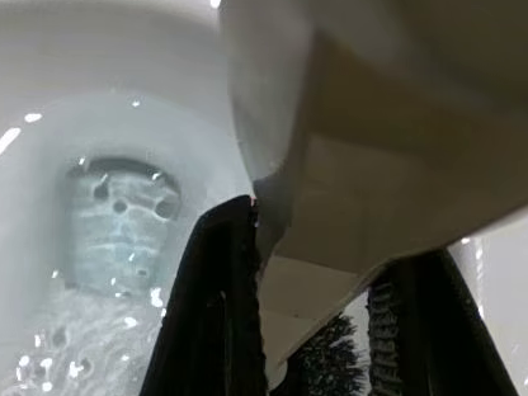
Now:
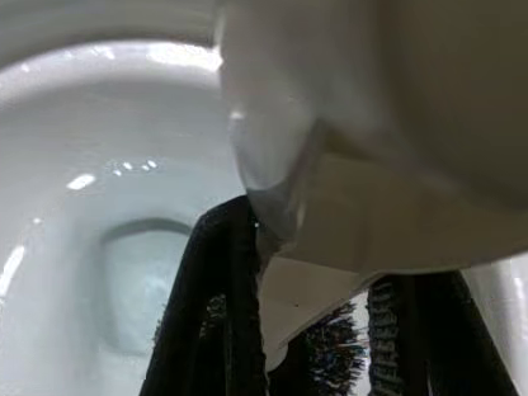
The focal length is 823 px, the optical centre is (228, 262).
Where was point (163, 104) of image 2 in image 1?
[142, 32]
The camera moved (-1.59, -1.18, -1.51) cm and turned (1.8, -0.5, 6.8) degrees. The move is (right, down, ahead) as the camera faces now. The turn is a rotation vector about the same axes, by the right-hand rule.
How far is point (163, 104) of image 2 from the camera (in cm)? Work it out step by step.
In image 1: (142, 32)
Lens distortion: small
Corrected for the turn = (142, 32) rotated by (-1.8, 0.5, -6.8) degrees = (125, 71)
Shift in x = 125 - 163 = -38 px
Pixels from centre = 125 - 228 = -103 px
Depth = (focal length · move right - pixels from centre · move ahead) / shift = (823 · (-1.59) - (-103) · (-1.51)) / (-38) = (-1308.57 - 155.53) / (-38) = -1464.1 / (-38) = 38.5 cm
